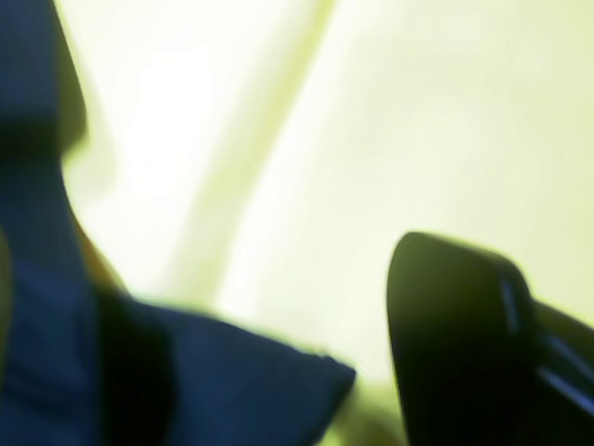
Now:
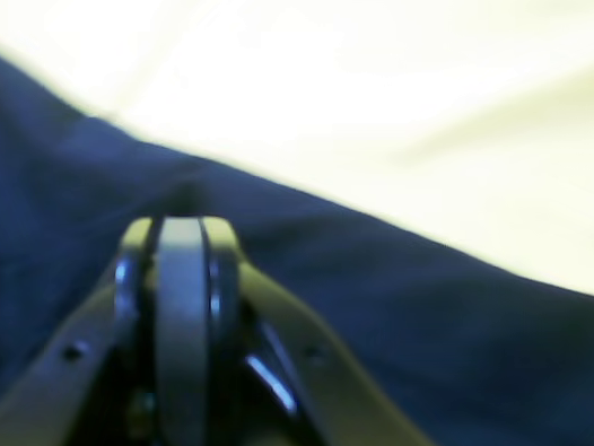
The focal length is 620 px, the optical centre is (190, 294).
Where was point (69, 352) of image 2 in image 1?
on the gripper
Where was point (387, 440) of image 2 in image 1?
on the gripper
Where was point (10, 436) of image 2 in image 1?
on the gripper
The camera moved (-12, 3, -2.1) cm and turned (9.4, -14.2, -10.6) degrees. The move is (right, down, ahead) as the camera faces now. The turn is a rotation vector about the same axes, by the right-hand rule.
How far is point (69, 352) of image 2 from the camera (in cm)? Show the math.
Same point in image 1: it moves with the camera, so can't triangulate
Estimated depth: about 8.9 cm
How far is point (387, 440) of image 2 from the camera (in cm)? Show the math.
Same point in image 1: it moves with the camera, so can't triangulate
Estimated depth: about 7.0 cm
